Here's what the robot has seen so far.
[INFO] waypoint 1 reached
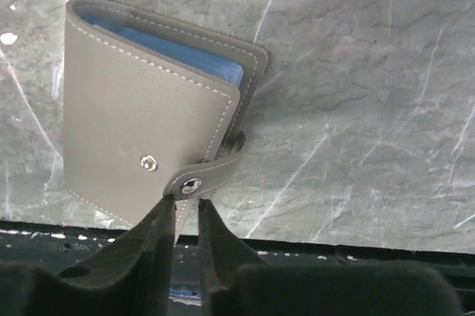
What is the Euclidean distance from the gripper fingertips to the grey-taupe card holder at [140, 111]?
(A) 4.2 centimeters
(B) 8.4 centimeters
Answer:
(A)
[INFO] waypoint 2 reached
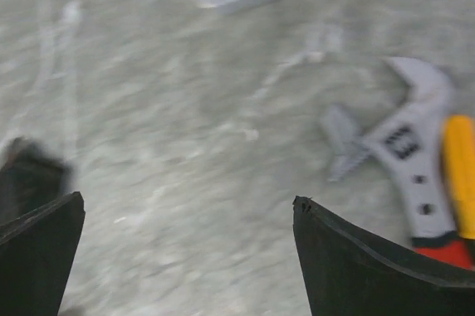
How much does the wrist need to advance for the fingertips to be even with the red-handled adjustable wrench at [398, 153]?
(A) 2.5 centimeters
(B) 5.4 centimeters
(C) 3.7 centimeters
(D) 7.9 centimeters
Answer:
(D)
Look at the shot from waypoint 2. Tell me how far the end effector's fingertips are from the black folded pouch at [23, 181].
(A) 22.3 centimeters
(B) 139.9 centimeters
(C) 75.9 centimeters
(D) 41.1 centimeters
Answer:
(A)
